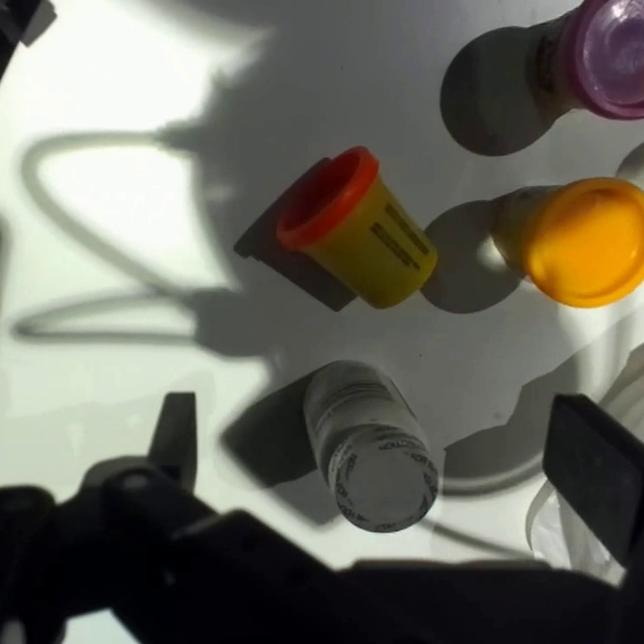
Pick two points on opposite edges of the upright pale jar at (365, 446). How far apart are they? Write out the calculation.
Physical span: about 4.4 cm
Endpoints: (320, 473), (415, 418)
Span in the image = sqrt((415 - 320)^2 + (473 - 418)^2) = 110 px
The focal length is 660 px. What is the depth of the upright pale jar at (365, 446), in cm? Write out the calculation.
Depth = focal length * physical span / span in the image = 660 * 4.4 / 110 = 26.4 cm
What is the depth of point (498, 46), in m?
0.283
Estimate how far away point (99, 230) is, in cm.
30.1
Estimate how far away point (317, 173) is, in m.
0.295
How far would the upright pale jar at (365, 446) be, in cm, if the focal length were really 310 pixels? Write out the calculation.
Depth = focal length * physical span / span in the image = 310 * 4.4 / 110 = 12.4 cm
